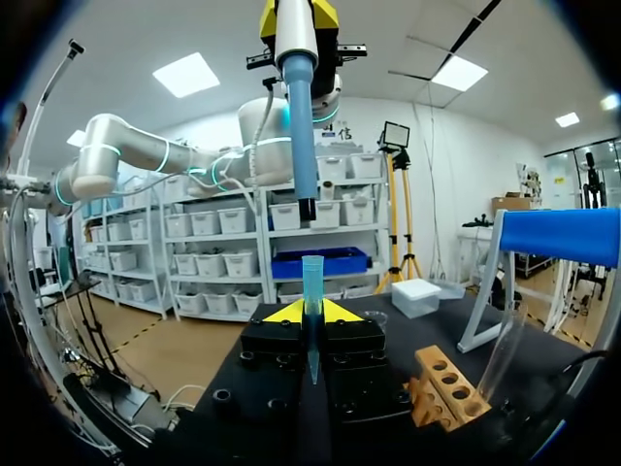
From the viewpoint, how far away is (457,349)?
275 millimetres

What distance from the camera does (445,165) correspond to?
2318 millimetres

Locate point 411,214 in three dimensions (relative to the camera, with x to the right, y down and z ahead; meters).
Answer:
(1.195, -0.155, 2.317)

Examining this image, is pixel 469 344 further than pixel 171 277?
No

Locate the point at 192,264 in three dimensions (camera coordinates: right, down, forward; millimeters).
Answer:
(-1286, 399, 1866)

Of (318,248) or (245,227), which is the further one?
(318,248)

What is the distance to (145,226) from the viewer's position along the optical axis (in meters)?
1.794

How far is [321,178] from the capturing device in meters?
1.837

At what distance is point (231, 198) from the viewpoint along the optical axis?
7.253ft

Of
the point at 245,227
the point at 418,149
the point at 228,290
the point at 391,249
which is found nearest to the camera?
the point at 391,249

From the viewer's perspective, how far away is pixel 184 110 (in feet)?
6.631

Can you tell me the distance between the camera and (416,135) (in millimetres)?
2300

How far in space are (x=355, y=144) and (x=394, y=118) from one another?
27.77 inches

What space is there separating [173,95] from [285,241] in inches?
91.65

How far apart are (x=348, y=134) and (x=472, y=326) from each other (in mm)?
2421

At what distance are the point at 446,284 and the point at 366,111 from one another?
2.430 m

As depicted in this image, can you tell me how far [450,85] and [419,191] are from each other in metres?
1.518

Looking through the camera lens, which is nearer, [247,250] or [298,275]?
[298,275]

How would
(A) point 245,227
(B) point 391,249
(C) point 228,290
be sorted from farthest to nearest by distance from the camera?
(C) point 228,290 > (A) point 245,227 > (B) point 391,249

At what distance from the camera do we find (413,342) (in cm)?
35.2

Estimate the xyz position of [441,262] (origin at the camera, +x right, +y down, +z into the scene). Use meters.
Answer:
(1.671, 0.474, 2.312)

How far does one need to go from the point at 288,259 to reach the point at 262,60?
195.6 cm

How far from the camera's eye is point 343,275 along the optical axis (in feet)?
5.762
